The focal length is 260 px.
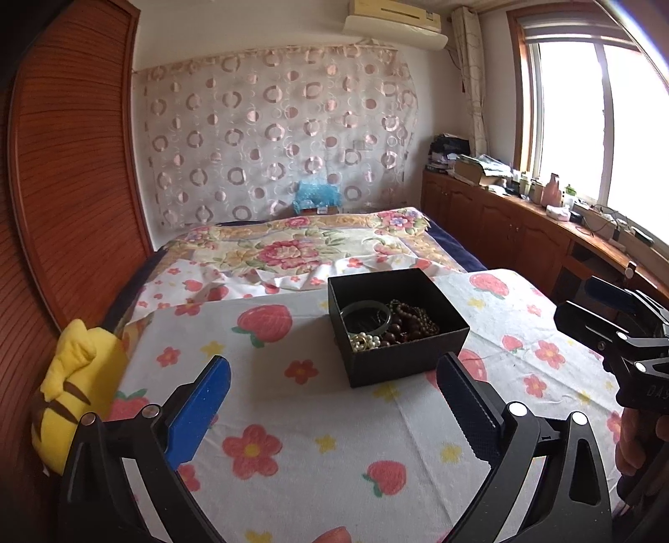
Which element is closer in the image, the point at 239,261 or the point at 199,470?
the point at 199,470

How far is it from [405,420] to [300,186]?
2.046 metres

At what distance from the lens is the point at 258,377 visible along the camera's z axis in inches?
10.12

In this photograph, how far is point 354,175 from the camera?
201.0 centimetres

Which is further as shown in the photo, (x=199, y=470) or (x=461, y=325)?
(x=461, y=325)

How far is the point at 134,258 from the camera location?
0.912m

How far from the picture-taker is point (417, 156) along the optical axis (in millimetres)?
2009

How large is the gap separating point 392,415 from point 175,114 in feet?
7.434

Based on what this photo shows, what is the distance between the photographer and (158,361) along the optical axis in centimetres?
26.3

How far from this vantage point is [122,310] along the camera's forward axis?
2.145 feet

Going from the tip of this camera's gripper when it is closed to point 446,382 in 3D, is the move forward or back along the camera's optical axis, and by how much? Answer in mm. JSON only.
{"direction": "back", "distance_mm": 33}

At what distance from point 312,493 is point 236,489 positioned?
6.4cm

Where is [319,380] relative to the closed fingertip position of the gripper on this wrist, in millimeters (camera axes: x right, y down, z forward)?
(-15, 66, 126)

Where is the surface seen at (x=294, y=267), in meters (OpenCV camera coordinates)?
(-0.155, -0.065, 1.014)

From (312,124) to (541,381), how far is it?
2.085m

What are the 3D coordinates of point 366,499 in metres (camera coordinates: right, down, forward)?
(0.025, 0.171, 0.149)

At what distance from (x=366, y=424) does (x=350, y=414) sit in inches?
0.73

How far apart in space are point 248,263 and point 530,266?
58.64 inches

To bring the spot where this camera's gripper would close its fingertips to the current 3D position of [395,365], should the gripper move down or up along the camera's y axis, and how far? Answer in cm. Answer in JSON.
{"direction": "down", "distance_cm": 4.5}

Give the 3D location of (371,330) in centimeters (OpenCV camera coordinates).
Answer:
(4.5, 5.7, 31.2)

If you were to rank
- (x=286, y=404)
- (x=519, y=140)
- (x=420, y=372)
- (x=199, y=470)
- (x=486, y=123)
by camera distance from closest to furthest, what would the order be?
(x=199, y=470)
(x=286, y=404)
(x=420, y=372)
(x=519, y=140)
(x=486, y=123)

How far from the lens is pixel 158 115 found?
4.388 ft

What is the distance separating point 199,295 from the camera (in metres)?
0.779

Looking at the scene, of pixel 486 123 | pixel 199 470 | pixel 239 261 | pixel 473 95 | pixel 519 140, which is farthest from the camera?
pixel 486 123

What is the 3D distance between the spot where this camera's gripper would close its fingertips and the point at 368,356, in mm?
100

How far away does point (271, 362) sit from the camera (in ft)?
0.906
